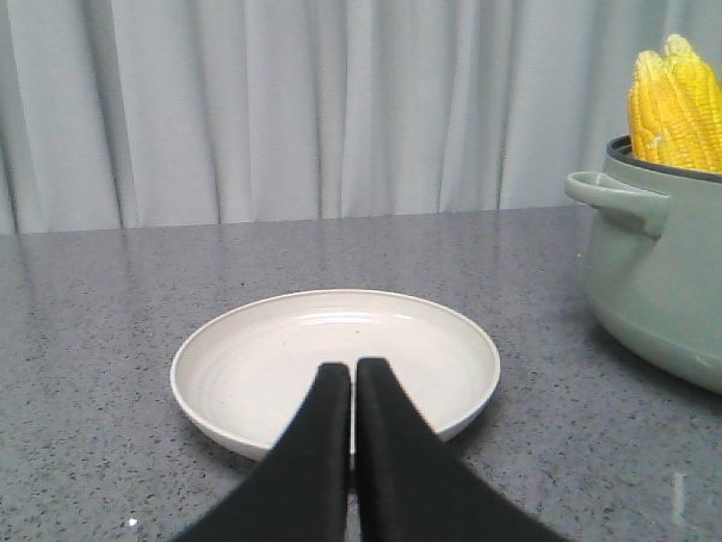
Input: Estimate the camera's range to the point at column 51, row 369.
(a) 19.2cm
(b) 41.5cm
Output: b
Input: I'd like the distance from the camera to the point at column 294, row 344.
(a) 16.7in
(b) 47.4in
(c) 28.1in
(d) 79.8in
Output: a
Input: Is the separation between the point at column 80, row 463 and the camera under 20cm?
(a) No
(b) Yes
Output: a
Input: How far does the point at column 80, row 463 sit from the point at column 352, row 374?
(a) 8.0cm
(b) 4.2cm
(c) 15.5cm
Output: c
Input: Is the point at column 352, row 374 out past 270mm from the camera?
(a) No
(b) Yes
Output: b
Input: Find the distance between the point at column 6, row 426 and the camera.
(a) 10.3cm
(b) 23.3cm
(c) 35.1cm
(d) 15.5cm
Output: c
